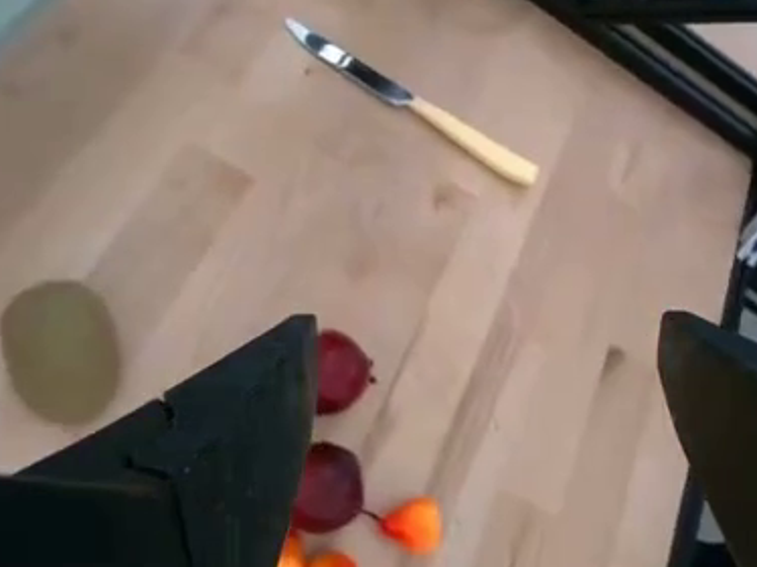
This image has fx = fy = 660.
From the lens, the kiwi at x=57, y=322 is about 12.3 inches away.
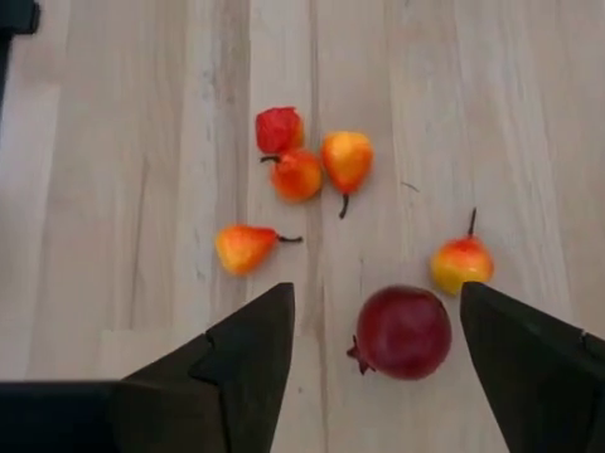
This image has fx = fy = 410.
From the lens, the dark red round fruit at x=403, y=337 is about 7.5 inches away.
